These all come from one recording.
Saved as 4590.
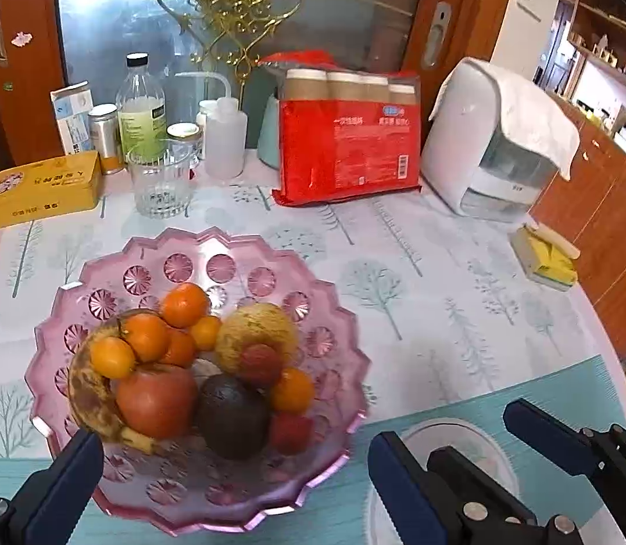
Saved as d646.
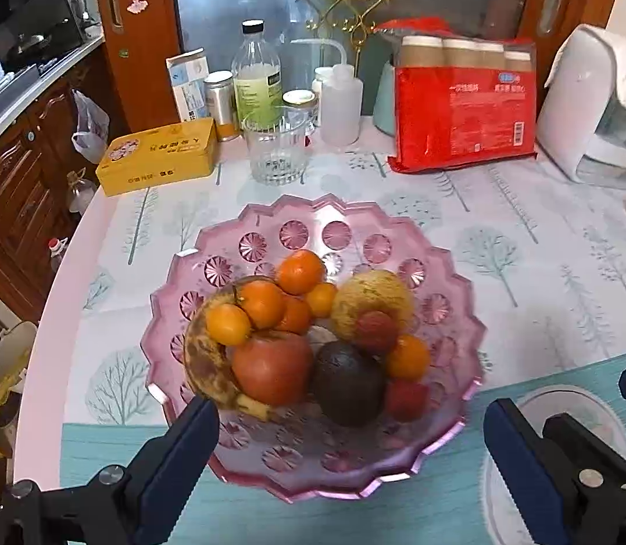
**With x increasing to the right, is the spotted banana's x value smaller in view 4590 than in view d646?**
yes

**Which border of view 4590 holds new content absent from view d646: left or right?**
right

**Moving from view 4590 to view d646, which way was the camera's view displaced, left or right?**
left

